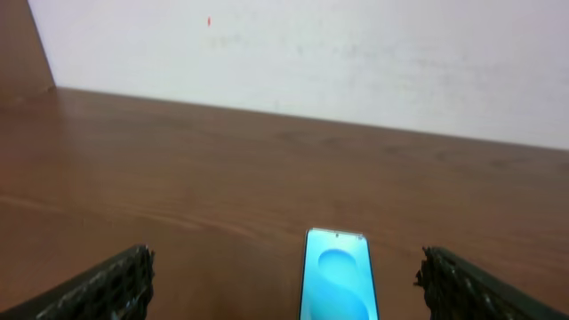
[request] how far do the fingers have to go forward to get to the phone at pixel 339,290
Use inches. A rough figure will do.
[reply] 5 inches
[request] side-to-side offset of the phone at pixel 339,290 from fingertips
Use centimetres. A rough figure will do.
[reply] 5 centimetres to the right
